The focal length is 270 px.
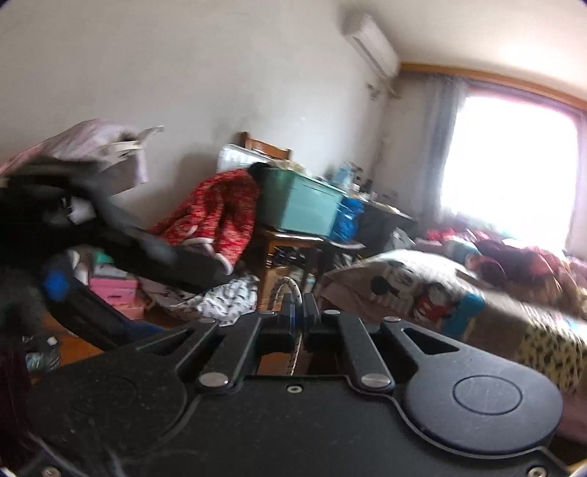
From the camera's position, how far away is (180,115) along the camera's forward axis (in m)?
1.215

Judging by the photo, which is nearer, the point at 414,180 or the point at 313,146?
the point at 313,146

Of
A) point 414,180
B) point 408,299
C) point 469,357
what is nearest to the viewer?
point 469,357

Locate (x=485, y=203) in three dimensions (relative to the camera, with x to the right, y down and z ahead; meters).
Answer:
(1.801, -0.319, 2.120)

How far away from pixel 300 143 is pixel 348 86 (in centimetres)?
80.6

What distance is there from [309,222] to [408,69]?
7.616 ft

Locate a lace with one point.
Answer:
(298, 294)

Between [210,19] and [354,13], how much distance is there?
1457 mm

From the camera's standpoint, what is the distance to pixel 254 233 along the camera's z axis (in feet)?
4.484

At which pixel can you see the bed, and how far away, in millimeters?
[422,290], 764 millimeters

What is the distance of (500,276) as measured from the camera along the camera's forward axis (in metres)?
0.815

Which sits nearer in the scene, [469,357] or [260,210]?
[469,357]

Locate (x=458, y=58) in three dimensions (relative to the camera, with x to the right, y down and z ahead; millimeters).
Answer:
(1639, -1790, 1931)

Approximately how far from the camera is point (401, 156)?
2636 millimetres

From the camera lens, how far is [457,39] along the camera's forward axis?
1.674 m

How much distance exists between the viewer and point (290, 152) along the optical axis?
180.1 cm

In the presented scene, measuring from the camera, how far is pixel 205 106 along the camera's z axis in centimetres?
129.6

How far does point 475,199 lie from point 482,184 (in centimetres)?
17.0

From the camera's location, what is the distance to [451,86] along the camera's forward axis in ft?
7.220

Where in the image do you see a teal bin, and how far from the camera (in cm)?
(305, 207), 141.6 cm
